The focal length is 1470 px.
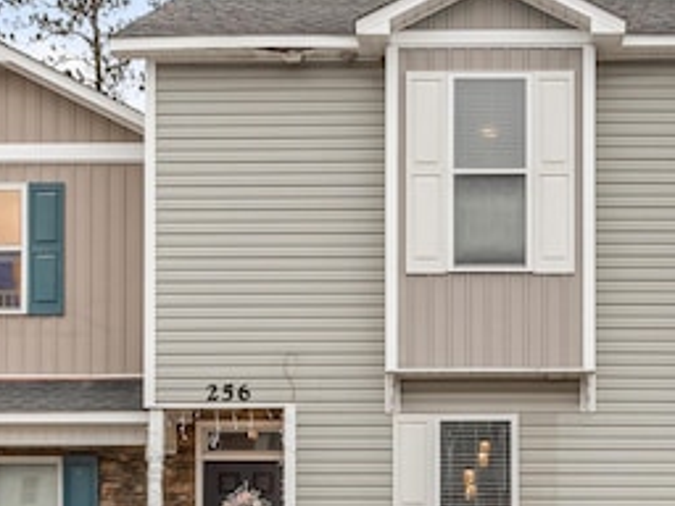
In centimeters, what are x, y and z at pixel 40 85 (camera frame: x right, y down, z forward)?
(-308, -173, 1543)

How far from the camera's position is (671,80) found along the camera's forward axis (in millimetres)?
13809

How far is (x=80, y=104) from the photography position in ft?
50.5

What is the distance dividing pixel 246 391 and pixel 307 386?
57 cm

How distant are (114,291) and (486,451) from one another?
430 centimetres

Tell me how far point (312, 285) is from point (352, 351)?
718mm

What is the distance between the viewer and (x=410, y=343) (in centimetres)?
1339

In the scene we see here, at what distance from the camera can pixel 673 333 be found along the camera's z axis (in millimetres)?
13609

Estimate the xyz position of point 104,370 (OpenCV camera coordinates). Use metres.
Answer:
(-2.41, 1.21, 15.20)

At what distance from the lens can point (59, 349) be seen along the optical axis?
15244 millimetres

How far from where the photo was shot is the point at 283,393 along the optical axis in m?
13.7

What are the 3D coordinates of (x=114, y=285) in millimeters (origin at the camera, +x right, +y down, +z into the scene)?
(-2303, 344, 15256)

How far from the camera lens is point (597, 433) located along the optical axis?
1354cm

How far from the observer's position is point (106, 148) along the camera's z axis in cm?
1534

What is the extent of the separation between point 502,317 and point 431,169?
149 cm

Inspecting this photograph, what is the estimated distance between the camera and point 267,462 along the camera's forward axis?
48.4 feet

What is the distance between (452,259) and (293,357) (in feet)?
5.71

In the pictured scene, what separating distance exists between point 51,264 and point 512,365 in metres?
5.02
